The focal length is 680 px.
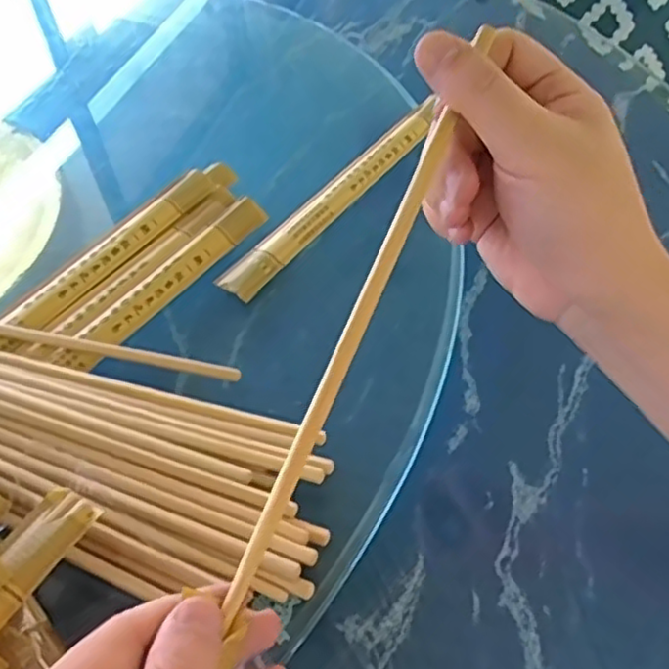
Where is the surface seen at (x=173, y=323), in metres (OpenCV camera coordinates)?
(-0.112, -0.008, 0.474)

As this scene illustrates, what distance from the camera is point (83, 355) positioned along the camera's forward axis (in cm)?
40.8

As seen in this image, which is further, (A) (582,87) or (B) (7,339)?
(B) (7,339)

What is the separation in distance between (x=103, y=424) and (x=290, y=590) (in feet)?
0.440

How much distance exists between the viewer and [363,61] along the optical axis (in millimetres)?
635

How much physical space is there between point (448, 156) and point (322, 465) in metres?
0.162

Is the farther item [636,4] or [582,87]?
[636,4]

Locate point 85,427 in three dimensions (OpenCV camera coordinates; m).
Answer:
(-0.131, 0.049, 0.358)

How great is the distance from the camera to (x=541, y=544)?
0.354m

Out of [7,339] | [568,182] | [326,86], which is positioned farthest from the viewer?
[326,86]

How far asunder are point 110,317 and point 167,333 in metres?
0.054

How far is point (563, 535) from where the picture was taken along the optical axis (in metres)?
0.357

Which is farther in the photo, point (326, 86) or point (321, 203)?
point (326, 86)

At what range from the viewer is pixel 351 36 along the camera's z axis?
0.741 metres

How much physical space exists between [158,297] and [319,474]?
0.173m

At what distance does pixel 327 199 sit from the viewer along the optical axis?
485 mm

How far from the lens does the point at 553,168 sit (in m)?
0.257

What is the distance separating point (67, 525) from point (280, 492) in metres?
0.110

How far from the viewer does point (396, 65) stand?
680 millimetres

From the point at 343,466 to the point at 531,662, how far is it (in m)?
0.139

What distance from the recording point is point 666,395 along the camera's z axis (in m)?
0.287

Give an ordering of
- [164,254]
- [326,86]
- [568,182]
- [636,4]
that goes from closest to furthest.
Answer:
1. [568,182]
2. [164,254]
3. [326,86]
4. [636,4]

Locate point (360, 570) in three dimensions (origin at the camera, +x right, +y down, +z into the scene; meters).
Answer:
(0.013, 0.121, 0.349)
